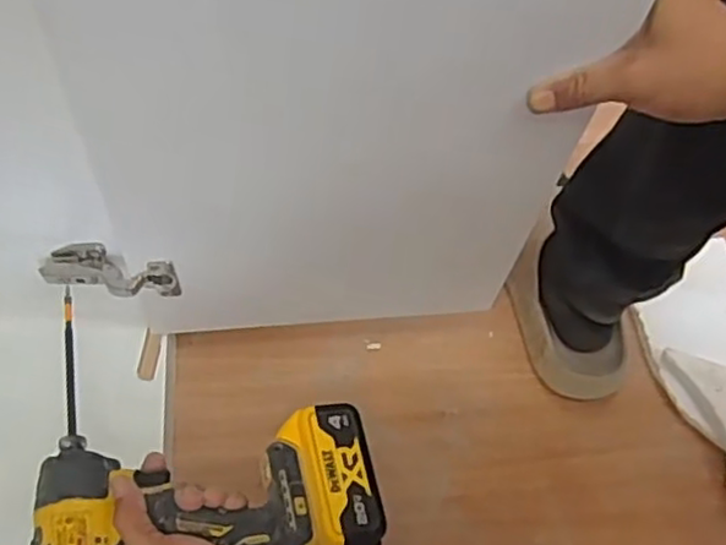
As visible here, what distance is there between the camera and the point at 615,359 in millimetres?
886

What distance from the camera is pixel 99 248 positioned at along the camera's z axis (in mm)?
690

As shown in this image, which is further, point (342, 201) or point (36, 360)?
point (36, 360)

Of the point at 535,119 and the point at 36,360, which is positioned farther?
the point at 36,360

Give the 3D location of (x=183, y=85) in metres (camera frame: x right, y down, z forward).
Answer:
(-0.117, -0.120, 0.511)

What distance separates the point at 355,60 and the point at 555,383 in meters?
0.49

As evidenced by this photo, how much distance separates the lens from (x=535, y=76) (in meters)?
0.54

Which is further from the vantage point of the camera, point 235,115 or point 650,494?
point 650,494

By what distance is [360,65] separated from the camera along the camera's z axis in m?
0.52

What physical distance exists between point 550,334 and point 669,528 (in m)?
0.23

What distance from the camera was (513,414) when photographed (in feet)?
2.86

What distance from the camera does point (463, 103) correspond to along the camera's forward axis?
55.2 cm

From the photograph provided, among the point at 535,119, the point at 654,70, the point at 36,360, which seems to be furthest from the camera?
the point at 36,360

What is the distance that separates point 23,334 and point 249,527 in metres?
0.38

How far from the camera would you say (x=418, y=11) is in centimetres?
49.3

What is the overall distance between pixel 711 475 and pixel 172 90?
0.68 m

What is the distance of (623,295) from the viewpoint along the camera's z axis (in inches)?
30.82

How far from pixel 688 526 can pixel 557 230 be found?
330mm

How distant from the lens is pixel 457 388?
34.61 inches

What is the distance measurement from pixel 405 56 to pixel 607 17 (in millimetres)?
119

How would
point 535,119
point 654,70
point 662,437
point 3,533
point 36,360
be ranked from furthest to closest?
point 662,437 → point 36,360 → point 3,533 → point 535,119 → point 654,70

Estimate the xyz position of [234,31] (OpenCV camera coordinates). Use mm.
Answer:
(-78, -144, 484)

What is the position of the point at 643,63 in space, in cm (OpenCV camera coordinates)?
(16.5, -12.3, 51.3)
